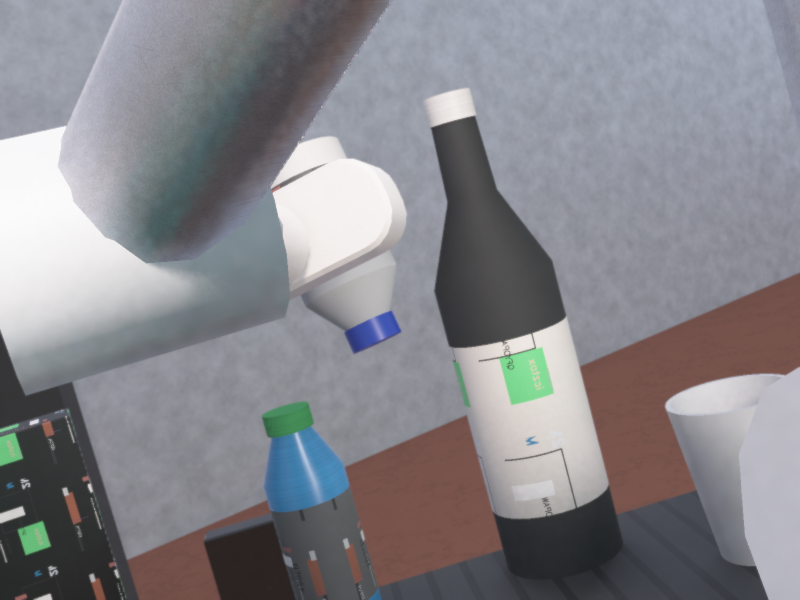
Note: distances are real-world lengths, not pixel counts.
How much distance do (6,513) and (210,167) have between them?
1.204ft

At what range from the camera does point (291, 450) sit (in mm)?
604

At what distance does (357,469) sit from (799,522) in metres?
3.24

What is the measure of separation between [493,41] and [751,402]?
11.368 ft

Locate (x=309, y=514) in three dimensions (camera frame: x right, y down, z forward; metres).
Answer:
(-0.054, 0.129, 0.598)

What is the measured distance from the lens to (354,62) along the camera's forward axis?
355.3 centimetres

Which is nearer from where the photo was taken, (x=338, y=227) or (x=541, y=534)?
(x=338, y=227)

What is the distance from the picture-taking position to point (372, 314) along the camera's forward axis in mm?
550

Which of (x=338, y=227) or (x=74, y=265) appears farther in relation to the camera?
(x=338, y=227)

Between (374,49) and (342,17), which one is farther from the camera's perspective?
(374,49)

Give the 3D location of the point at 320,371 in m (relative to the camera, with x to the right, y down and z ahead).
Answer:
(-0.273, 0.245, 3.422)

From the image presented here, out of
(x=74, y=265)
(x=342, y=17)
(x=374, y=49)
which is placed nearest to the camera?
(x=342, y=17)

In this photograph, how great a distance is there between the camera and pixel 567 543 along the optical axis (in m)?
0.60

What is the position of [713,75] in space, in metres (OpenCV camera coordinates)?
(1.426, -1.021, 4.534)

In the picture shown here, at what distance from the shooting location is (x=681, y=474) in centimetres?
249.8

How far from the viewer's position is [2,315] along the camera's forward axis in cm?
29.2

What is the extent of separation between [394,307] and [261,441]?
0.69 meters

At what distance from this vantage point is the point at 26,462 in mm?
567

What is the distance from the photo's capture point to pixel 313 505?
59.8cm

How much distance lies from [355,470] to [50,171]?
3127 mm

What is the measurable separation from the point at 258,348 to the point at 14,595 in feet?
9.03

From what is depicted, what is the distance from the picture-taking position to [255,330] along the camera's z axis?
10.841ft

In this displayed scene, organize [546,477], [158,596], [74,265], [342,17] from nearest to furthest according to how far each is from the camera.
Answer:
[342,17] → [74,265] → [546,477] → [158,596]
